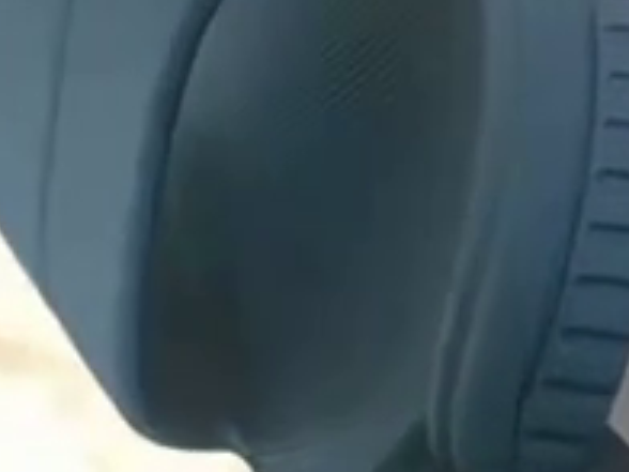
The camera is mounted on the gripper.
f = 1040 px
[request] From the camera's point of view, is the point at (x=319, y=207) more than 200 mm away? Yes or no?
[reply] no
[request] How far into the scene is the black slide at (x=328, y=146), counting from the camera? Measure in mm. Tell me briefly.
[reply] The camera sees the black slide at (x=328, y=146) at a depth of 124 mm.
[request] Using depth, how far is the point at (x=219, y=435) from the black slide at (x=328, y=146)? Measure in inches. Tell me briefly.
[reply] Going straight from the point at (x=219, y=435) to the black slide at (x=328, y=146) covers 1.8 in.
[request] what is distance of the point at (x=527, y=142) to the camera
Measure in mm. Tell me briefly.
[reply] The point at (x=527, y=142) sits 89 mm from the camera.
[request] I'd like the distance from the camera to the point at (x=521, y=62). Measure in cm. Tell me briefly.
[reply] From the viewpoint of this photo, the point at (x=521, y=62) is 9.0 cm away.
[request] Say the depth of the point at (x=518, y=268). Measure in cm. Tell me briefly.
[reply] The point at (x=518, y=268) lies at roughly 8.9 cm from the camera.
